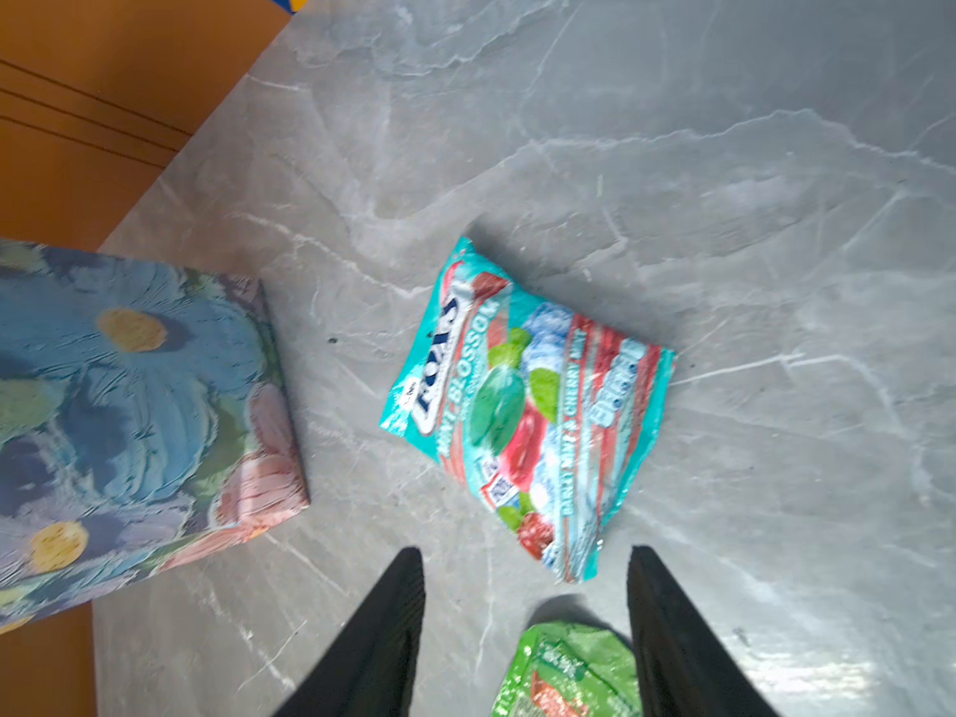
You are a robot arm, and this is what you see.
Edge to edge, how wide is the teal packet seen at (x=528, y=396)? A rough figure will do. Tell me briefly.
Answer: Somewhere near 5 inches.
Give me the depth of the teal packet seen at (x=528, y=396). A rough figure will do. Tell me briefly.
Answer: 9 inches from the camera.
